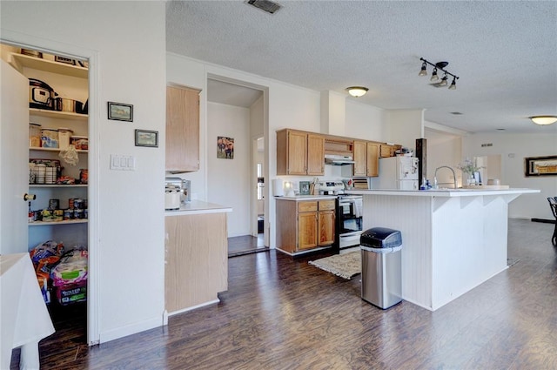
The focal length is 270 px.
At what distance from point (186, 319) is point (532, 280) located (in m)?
3.87

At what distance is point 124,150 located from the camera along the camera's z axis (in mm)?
2047

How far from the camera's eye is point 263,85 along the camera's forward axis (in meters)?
4.58

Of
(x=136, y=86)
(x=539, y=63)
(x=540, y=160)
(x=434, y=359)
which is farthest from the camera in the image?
(x=540, y=160)

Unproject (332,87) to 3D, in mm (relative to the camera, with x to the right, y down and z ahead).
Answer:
(991, -1805, 4953)

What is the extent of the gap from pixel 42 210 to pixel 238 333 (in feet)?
8.29

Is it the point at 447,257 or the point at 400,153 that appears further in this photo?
the point at 400,153

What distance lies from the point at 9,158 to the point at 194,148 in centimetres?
140

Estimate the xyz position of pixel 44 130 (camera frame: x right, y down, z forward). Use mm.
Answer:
(-2447, -574, 2801)

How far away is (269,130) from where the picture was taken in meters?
4.70

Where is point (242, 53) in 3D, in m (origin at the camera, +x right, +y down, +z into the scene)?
(-0.49, -1.78, 3.62)

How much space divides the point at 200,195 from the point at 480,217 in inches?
141

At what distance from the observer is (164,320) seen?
2.21 m

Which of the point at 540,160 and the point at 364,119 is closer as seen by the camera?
the point at 364,119

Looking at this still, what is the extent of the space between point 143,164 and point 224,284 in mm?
1386

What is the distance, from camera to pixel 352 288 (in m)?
2.94

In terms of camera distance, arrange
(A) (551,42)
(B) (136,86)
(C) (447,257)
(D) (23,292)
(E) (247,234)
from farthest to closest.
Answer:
(E) (247,234) → (A) (551,42) → (C) (447,257) → (B) (136,86) → (D) (23,292)

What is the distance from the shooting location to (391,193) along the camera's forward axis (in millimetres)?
2570

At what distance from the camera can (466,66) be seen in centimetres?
388

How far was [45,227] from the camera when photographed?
2975 millimetres

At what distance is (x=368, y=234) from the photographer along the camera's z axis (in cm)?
257

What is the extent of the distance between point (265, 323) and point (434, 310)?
153cm

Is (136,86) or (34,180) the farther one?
(34,180)
